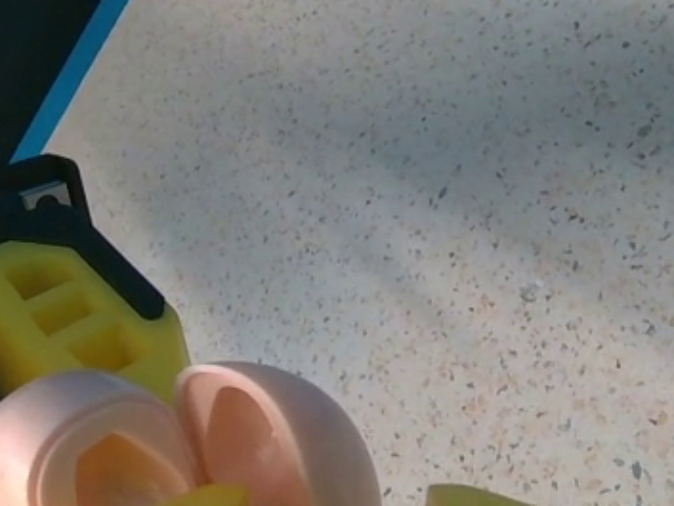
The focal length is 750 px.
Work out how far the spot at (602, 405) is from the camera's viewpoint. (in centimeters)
24.9 centimeters

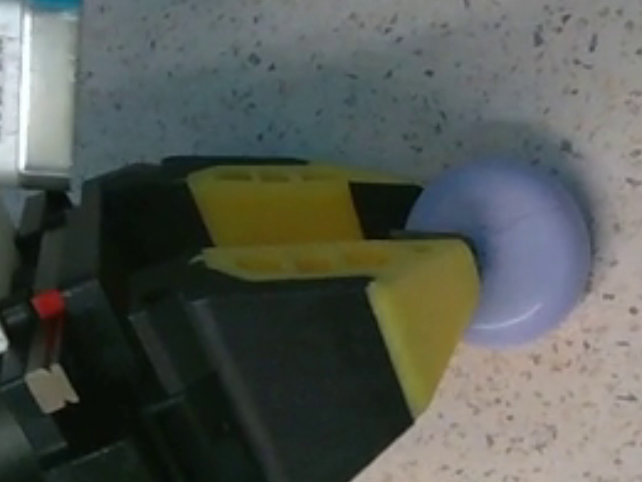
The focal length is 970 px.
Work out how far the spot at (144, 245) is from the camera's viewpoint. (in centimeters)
24.1 centimeters

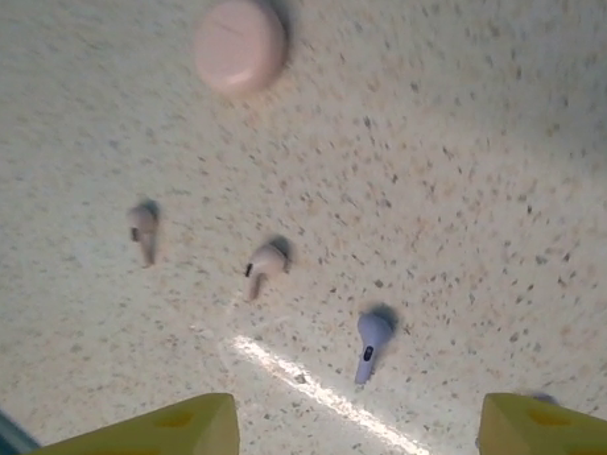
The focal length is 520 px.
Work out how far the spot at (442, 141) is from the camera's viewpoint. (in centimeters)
22.2 centimeters

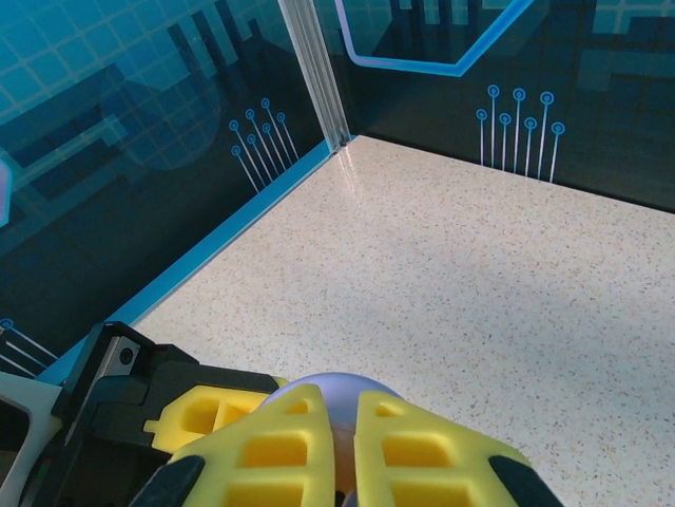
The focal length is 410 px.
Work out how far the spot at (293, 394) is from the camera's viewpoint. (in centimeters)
8.6 centimeters

